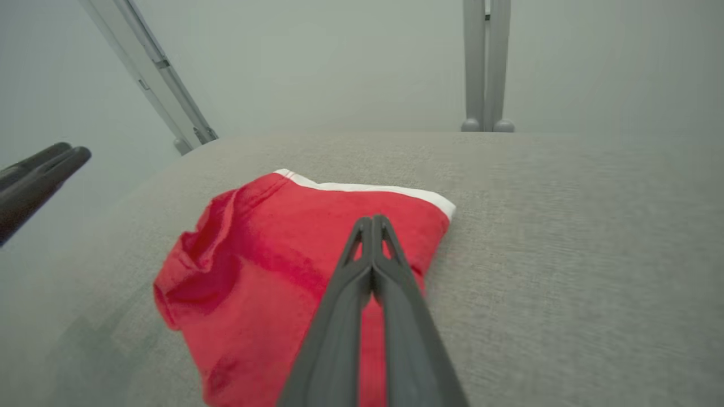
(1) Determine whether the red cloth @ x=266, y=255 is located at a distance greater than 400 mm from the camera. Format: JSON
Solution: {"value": false}
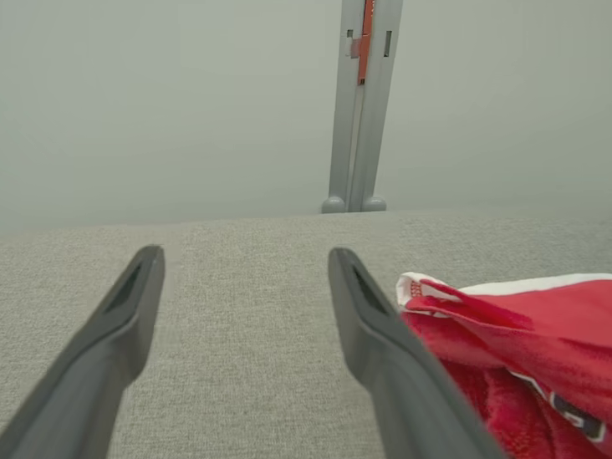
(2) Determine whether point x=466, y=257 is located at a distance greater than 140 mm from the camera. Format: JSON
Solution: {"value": true}
